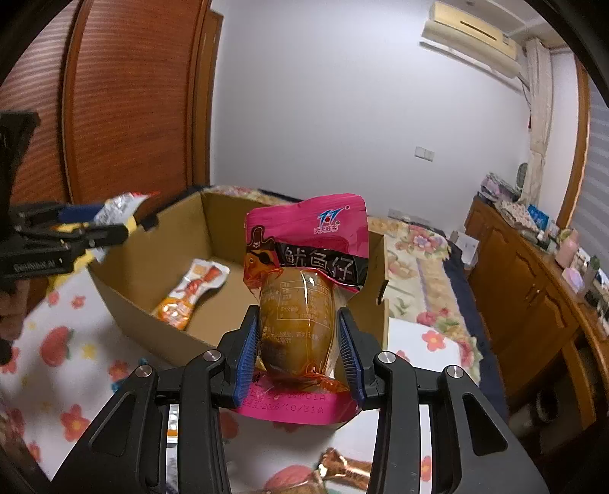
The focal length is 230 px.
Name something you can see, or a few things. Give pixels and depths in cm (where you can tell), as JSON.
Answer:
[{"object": "orange snack pack", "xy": [190, 292], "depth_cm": 31.8}, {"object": "copper wrapper", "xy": [348, 465]}, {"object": "amber filling", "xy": [304, 288], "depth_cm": 10.3}]

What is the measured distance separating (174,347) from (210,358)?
13.8 centimetres

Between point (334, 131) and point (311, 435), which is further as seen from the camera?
point (334, 131)

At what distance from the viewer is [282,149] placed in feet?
6.37

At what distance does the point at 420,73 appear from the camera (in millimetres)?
1267

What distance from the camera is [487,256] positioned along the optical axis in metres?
1.33

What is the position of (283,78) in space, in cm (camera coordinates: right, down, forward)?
(-12.6, -146.3, 157.9)

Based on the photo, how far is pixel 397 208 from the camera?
6.405ft

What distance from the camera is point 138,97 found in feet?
2.05

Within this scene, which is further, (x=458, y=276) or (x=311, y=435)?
(x=458, y=276)

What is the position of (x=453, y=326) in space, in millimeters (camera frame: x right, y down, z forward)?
(544, 263, 665)

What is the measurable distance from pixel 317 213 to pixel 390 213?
2077 mm

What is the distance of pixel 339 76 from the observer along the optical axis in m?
1.47

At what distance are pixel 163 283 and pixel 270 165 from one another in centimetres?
194.2

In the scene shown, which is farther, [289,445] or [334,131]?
[334,131]

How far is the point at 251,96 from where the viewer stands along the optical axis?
172.4 centimetres

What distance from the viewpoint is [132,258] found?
0.25 meters

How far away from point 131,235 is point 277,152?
193.7cm
